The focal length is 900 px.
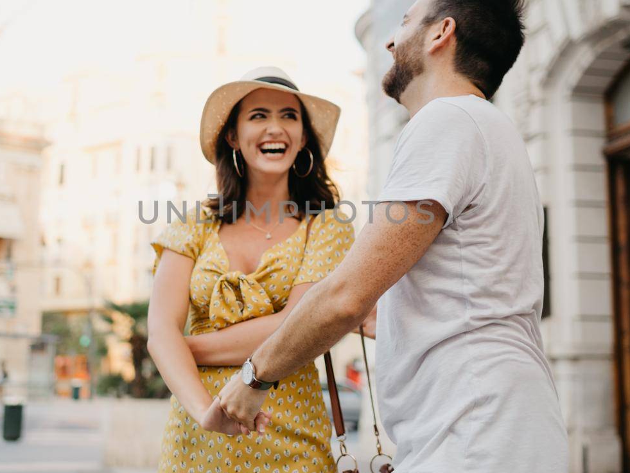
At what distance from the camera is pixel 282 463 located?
233 cm

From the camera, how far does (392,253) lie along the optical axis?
68.6 inches

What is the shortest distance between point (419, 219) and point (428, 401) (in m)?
0.36

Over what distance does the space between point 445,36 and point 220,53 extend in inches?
2678

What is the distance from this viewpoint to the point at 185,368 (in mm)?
2296

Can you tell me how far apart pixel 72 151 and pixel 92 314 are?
16.1m

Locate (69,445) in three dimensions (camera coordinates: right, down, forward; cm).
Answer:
(-454, 385, 1654)

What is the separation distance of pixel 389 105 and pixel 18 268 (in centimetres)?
3547

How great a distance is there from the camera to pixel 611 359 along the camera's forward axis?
35.6 ft

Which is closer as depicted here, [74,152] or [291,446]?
[291,446]

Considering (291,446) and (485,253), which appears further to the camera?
(291,446)

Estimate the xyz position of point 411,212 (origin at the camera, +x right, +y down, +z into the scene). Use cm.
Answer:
(19, -5, 175)

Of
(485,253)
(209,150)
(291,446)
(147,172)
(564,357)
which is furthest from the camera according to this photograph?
(147,172)

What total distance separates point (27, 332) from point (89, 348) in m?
6.45

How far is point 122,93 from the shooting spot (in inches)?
2735

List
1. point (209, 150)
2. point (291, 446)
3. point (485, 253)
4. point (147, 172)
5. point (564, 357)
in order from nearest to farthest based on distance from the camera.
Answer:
point (485, 253)
point (291, 446)
point (209, 150)
point (564, 357)
point (147, 172)

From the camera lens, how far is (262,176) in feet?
8.73

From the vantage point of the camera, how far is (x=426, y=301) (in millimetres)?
1816

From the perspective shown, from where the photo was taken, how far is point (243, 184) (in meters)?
2.76

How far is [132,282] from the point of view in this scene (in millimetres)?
62969

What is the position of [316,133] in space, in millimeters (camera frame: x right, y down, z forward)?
(4, -323, 2804)

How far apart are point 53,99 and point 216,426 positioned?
77990 mm
